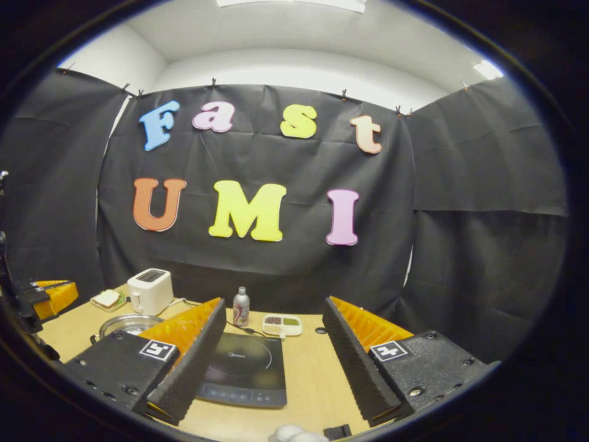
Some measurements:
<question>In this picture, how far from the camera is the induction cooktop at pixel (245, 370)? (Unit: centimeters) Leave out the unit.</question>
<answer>36.2</answer>
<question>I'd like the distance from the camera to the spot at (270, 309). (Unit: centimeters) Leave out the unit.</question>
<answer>91.8</answer>
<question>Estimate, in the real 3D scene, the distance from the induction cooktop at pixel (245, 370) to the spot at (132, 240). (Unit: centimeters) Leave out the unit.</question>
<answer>92.5</answer>
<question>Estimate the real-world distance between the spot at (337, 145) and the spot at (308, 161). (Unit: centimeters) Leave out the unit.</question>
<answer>20.9</answer>
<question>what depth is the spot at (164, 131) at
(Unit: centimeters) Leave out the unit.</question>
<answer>85.4</answer>
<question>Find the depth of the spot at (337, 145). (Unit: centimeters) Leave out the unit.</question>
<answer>101.1</answer>
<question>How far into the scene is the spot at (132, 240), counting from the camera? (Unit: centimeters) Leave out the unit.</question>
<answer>79.7</answer>
